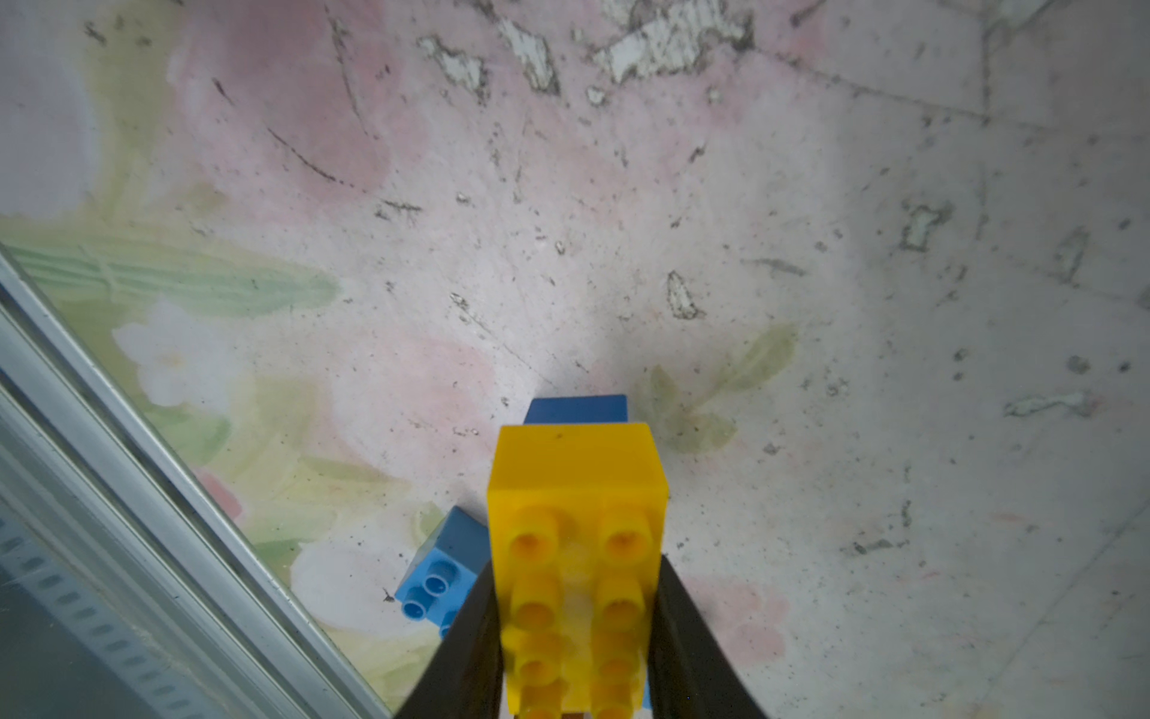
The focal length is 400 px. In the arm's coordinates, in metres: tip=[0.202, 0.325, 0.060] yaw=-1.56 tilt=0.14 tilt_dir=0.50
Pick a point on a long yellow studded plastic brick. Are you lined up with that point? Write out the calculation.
Long yellow studded plastic brick: pixel (575, 474)
Spot straight below the gripper: (572, 583)
Gap right in the image ≈ 0.000 m
Gap up in the image ≈ 0.035 m
Image right, in the arm's axes = (cos(yaw), sin(yaw)) = (cos(-1.56), sin(-1.56)) = (0.011, -1.000)
Image up, in the arm's axes = (-sin(yaw), cos(yaw)) = (1.000, 0.011)
Move = gap right × image right + gap up × image up = 0.000 × (0.011, -1.000) + 0.035 × (1.000, 0.011) = (0.035, 0.000) m
Target = tip + move = (0.202, 0.325) + (0.035, 0.000) = (0.237, 0.325) m
Distance to move = √(0.035² + 0.000²) = 0.035 m
Lined up (within 0.02 m)? 0.035 ≥ 0.02, so no
